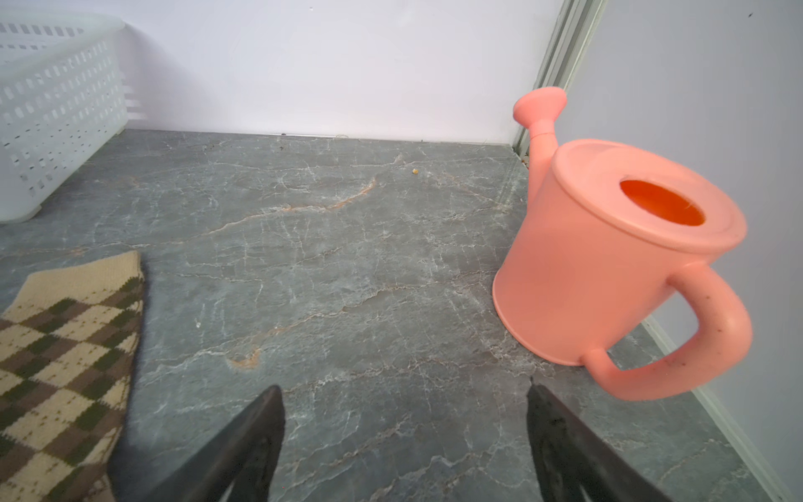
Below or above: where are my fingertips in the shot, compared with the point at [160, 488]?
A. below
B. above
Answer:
B
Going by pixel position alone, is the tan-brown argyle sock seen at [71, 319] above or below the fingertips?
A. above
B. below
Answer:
A
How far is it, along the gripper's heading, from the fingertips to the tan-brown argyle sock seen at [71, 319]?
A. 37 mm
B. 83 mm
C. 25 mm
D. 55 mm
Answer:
B
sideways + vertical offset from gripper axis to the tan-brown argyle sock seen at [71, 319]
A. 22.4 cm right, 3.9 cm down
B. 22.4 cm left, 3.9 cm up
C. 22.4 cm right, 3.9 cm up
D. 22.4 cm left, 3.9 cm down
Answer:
D
